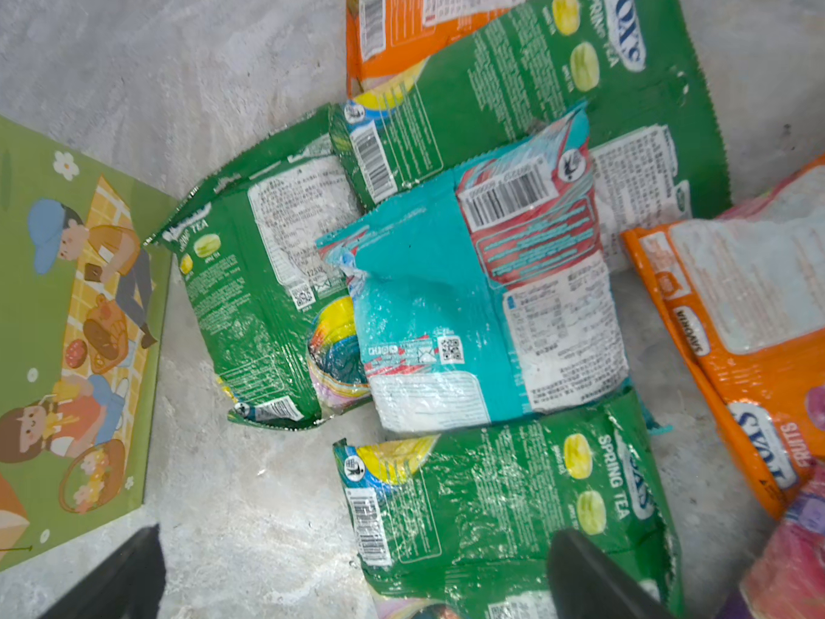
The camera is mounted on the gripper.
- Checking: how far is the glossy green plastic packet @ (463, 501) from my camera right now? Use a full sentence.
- From the lens, the glossy green plastic packet @ (463, 501) is about 19.4 cm away.
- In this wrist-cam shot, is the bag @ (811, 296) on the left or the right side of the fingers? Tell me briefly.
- The bag @ (811, 296) is positioned to the gripper's right.
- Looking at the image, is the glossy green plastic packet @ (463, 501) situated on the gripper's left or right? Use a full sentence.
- In this image, the glossy green plastic packet @ (463, 501) sits on the gripper's right.
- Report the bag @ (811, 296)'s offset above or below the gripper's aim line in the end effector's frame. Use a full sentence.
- Looking through the wrist camera, the vertical separation between the gripper's forward line and the bag @ (811, 296) is 2.4 cm up.
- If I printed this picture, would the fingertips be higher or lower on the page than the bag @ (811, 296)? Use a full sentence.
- In the picture, the fingertips appear lower than the bag @ (811, 296).
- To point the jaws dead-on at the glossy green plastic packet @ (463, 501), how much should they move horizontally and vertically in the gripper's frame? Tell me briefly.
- You'd move 5.2 cm right and 7.3 cm down.
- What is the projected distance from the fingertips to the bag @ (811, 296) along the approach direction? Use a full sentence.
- The along-axis distance from the fingertips to the bag @ (811, 296) works out to 8.0 cm.
